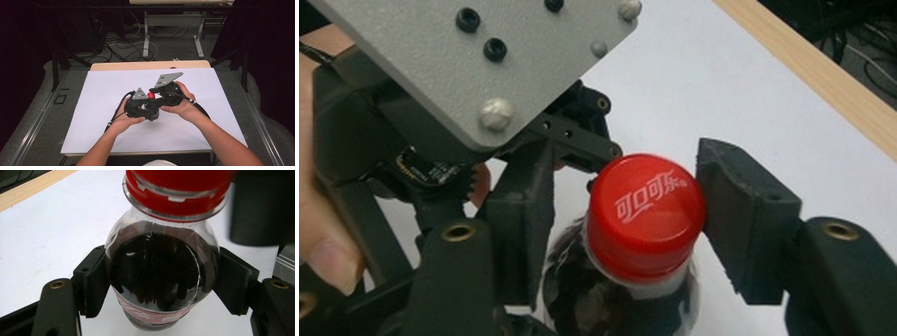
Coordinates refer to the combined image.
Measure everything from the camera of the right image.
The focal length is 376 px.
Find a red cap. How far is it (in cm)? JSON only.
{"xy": [646, 216], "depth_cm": 9.0}
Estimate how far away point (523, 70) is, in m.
0.063
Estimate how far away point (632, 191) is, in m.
0.085
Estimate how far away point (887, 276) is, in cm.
6.7
